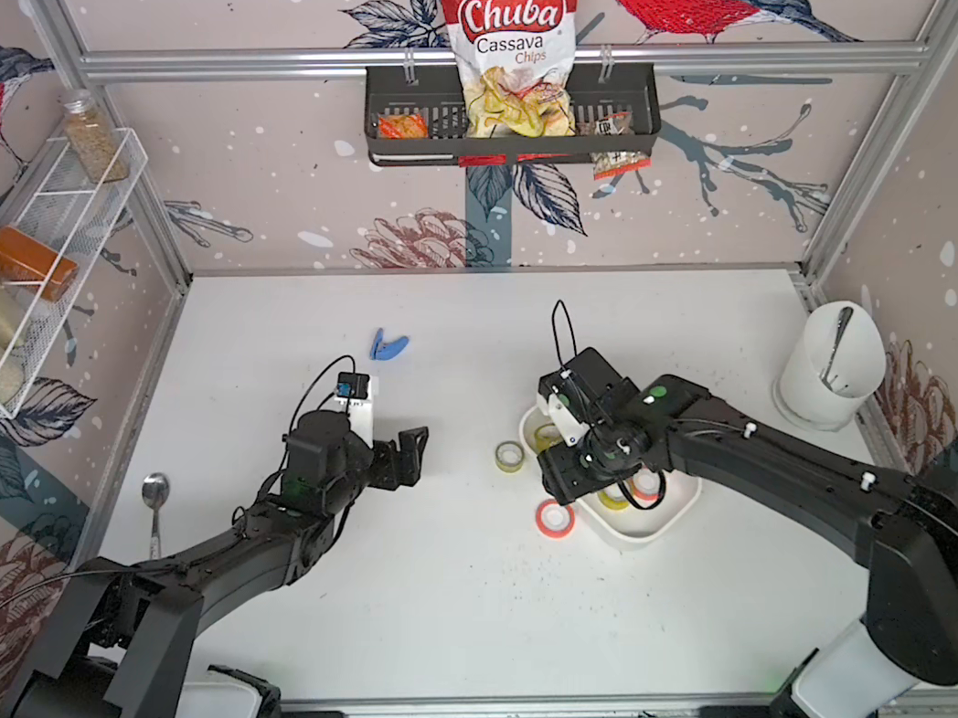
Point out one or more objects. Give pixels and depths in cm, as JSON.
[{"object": "spoon in holder cup", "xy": [843, 322], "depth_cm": 96.4}, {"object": "white utensil holder cup", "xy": [834, 368], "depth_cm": 97.6}, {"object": "blue tape dispenser", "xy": [383, 349], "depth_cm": 109.2}]
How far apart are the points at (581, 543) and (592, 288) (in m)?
0.486
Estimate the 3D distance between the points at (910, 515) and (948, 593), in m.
0.057
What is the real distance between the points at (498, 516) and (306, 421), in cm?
34.6
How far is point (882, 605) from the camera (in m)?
0.459
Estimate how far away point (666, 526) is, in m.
0.848
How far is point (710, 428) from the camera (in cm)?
56.3
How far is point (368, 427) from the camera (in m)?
0.797
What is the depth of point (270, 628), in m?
0.865
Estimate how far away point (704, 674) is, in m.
0.802
